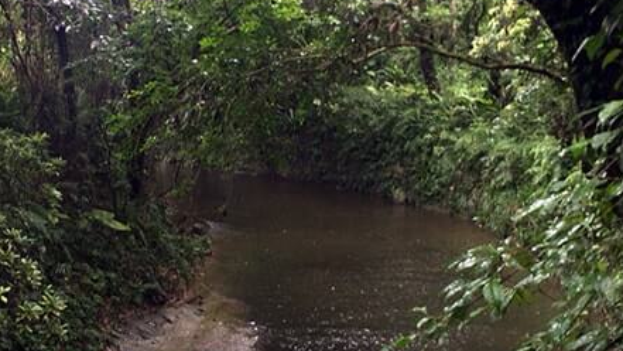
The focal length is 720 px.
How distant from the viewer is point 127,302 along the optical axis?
7689mm

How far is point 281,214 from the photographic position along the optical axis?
50.7ft

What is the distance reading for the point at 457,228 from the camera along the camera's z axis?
14527mm

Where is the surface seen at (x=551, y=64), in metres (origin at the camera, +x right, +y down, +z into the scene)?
(1.69, -0.78, 5.13)

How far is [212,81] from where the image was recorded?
4.60 metres

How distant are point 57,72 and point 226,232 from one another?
5430mm

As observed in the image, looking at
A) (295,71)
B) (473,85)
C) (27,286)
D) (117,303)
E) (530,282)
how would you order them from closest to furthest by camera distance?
(530,282)
(295,71)
(27,286)
(117,303)
(473,85)

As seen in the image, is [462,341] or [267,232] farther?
[267,232]

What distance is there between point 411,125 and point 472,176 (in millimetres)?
3026

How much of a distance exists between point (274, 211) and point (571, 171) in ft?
42.3

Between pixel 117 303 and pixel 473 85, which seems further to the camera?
pixel 473 85

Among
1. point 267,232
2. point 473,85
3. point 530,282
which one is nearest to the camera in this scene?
point 530,282

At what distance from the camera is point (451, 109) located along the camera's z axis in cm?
1796

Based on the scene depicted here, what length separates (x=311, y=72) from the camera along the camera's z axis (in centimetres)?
465

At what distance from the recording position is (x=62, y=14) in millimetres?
6748

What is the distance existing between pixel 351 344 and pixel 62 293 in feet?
9.97

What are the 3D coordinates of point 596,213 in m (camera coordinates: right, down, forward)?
(0.88, 0.12, 2.24)

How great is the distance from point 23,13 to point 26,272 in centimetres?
335

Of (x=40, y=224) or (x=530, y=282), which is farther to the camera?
(x=40, y=224)

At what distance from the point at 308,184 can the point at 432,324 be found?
722 inches

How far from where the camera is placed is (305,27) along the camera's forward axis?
7974mm

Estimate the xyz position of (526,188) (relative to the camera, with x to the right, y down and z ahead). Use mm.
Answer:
(3549, 223, 12013)

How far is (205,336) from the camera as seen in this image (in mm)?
7765
